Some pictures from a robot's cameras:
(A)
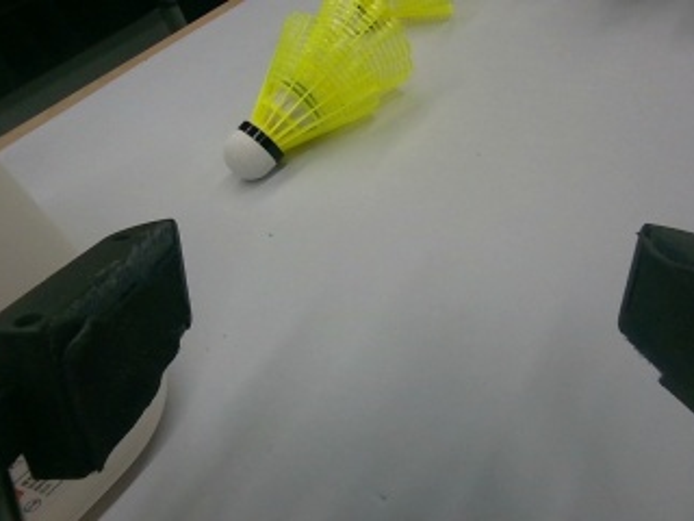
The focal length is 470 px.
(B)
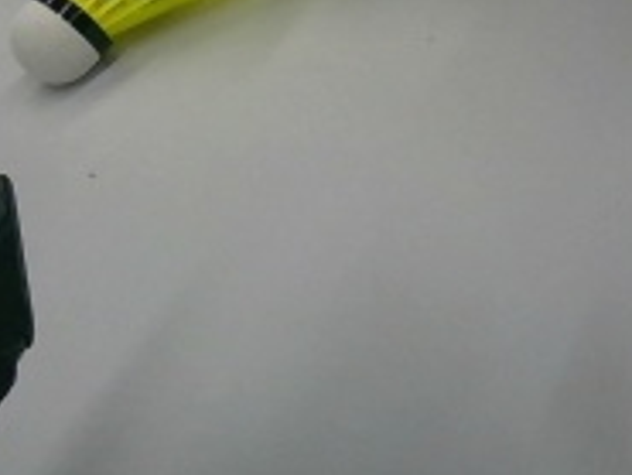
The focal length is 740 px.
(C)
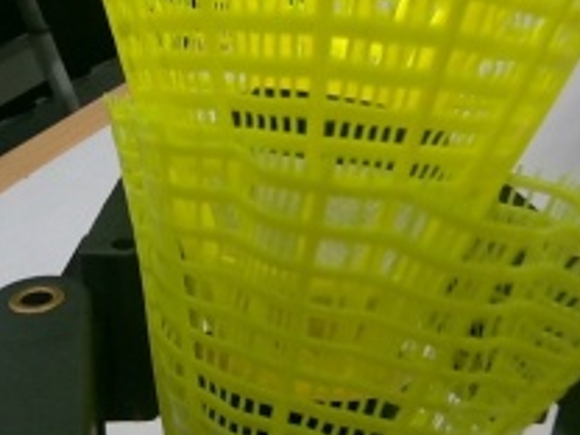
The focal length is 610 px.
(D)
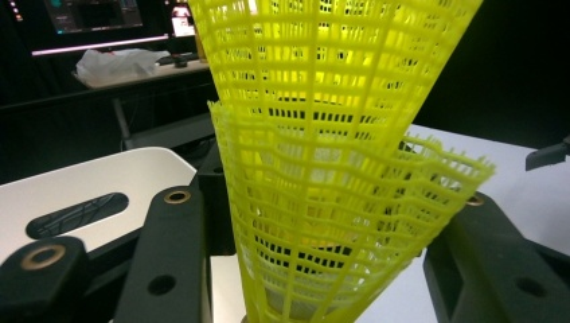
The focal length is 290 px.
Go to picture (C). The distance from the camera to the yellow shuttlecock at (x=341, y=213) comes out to 0.06 metres.
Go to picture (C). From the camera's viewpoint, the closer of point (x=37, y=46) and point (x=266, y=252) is point (x=266, y=252).
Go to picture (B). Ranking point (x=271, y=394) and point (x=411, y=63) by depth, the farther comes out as point (x=411, y=63).
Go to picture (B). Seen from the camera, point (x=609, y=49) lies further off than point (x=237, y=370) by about 0.04 metres.
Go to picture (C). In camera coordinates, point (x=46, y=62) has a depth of 1.73 metres.
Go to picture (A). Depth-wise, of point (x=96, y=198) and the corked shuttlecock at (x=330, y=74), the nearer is the corked shuttlecock at (x=330, y=74).
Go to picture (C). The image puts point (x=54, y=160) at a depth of 0.45 metres.
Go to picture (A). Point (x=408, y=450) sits 0.13 metres from the camera.
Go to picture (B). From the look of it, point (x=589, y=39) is 0.20 metres from the camera.
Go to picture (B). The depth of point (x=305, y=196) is 0.18 metres.
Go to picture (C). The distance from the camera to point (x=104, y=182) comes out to 0.41 metres.
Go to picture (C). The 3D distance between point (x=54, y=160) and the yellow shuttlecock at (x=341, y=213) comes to 0.44 metres.
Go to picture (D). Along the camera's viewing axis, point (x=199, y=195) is 0.08 metres out.
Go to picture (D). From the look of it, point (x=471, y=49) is 0.74 metres from the camera.
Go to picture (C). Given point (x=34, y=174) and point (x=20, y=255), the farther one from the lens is point (x=34, y=174).
